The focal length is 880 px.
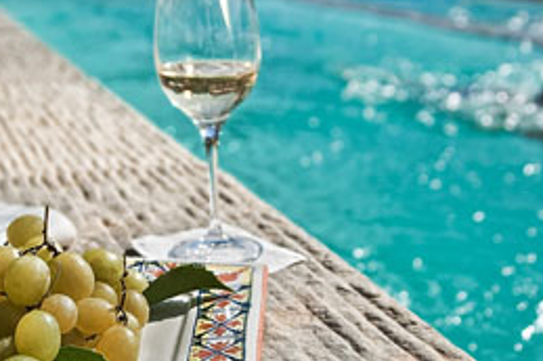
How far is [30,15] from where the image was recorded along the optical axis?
10.6m

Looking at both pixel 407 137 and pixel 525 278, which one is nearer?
pixel 525 278

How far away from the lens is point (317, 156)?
190 inches

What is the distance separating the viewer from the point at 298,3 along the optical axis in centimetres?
1119

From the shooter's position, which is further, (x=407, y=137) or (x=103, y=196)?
(x=407, y=137)

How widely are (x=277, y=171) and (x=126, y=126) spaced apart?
6.75ft

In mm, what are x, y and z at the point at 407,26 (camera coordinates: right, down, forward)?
(1396, -1597, 9322)

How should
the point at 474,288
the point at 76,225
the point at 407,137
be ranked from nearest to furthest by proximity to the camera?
the point at 76,225 → the point at 474,288 → the point at 407,137

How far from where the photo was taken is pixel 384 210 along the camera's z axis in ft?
12.8

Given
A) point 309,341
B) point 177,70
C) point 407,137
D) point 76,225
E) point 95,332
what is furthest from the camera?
point 407,137

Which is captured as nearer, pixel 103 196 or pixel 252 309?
pixel 252 309

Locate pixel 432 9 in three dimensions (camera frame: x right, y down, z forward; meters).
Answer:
(2.03, -2.17, 11.46)

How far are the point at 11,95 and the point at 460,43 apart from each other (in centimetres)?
621

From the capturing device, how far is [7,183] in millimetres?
1936

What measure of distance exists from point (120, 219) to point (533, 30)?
8934 mm

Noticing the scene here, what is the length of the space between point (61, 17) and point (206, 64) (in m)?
9.60

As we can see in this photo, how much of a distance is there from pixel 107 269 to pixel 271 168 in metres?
3.50

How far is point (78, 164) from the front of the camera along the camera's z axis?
2052mm

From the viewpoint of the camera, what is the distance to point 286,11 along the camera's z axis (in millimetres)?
10614

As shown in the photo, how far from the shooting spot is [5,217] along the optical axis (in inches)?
62.2

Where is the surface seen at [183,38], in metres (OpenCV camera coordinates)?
(-0.13, -0.21, 1.30)

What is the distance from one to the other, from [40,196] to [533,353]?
1.66 meters

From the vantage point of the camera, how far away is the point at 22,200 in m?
1.81
